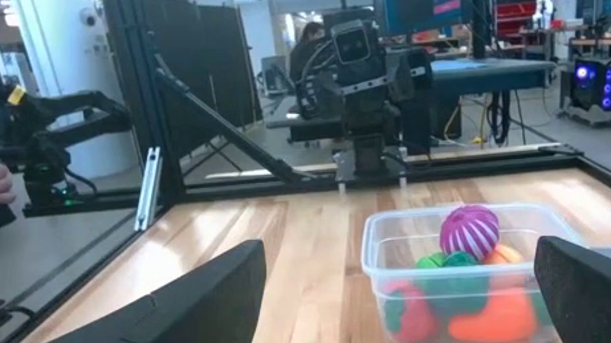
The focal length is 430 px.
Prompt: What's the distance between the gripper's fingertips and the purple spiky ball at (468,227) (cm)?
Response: 27.6 centimetres

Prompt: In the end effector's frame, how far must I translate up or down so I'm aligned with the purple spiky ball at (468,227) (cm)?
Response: down 11.2 centimetres

